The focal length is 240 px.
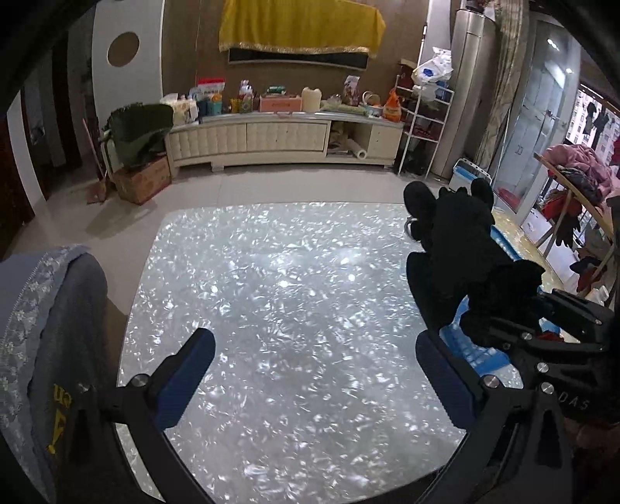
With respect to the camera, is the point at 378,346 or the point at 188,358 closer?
the point at 188,358

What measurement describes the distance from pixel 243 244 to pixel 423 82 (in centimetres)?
169.8

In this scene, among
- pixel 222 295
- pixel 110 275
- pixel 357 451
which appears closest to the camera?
pixel 357 451

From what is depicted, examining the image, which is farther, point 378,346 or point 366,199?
point 366,199

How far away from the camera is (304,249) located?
44.6cm

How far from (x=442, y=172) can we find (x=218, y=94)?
185.9 centimetres

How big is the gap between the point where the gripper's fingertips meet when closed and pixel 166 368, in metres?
0.082

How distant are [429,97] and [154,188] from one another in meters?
2.004

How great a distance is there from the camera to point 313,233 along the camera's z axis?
480mm

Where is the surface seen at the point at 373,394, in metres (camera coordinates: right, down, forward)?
(0.080, 0.180, 0.274)

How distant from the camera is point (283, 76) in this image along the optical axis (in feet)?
4.409

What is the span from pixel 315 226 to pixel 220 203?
941 millimetres

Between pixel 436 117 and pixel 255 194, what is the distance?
1489 millimetres

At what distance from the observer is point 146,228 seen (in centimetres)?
105.3

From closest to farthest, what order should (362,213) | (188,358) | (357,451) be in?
1. (188,358)
2. (357,451)
3. (362,213)

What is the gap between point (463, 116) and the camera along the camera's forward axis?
4.521 feet

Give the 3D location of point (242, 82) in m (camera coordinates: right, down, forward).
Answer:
(-0.465, -1.164, 1.188)

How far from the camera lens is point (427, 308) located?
157 millimetres

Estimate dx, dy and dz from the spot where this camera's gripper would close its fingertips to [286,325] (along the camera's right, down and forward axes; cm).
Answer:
(-3.8, 6.0, 20.6)

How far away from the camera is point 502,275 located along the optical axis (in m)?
0.126

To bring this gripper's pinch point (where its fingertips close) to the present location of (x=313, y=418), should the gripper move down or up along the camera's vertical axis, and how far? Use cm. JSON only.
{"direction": "down", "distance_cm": 16.2}

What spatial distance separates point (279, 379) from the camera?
0.917ft

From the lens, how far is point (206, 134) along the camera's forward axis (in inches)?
49.79

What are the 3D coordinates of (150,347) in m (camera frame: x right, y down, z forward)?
(-0.241, 0.130, 0.274)

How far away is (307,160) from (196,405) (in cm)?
162.9

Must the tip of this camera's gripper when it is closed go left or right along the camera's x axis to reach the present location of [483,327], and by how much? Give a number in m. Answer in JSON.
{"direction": "right", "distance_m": 0.114}

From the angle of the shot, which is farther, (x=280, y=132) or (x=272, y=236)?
(x=280, y=132)
